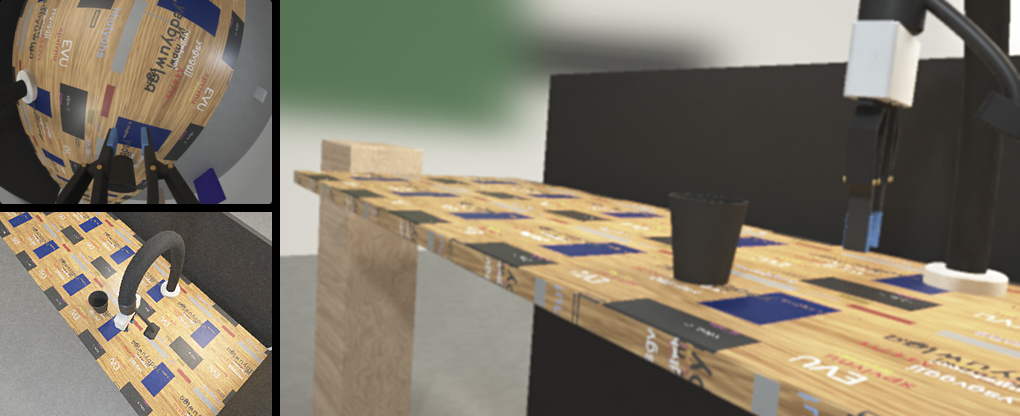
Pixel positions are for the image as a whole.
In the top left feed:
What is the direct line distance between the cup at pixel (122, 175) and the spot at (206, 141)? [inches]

72.0

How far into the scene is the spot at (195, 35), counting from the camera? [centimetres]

13.1

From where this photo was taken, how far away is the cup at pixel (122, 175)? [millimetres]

185

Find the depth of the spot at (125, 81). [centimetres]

17.0

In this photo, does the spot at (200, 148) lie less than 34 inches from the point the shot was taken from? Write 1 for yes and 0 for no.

0

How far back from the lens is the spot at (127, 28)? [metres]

0.133

